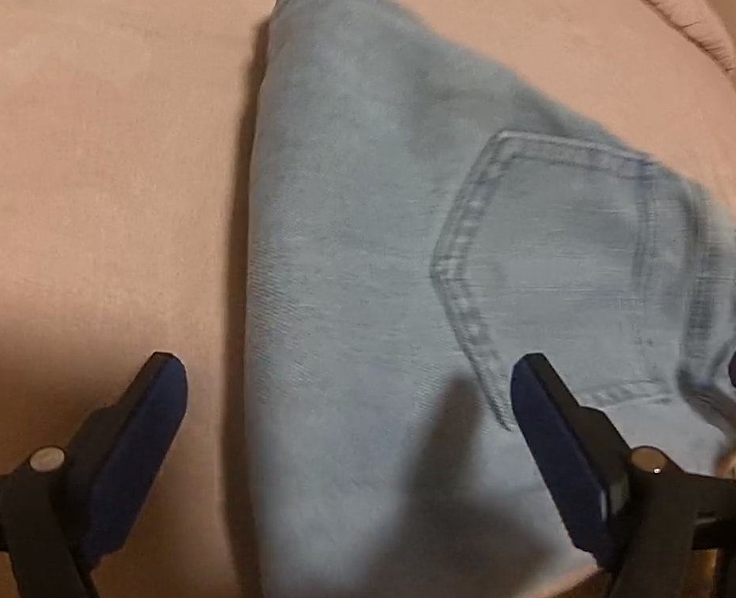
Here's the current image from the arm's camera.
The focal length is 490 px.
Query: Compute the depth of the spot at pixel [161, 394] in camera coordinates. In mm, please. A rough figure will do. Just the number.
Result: 95
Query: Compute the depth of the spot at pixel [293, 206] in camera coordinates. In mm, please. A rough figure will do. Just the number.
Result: 123
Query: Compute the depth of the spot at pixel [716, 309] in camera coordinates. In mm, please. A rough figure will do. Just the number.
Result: 183
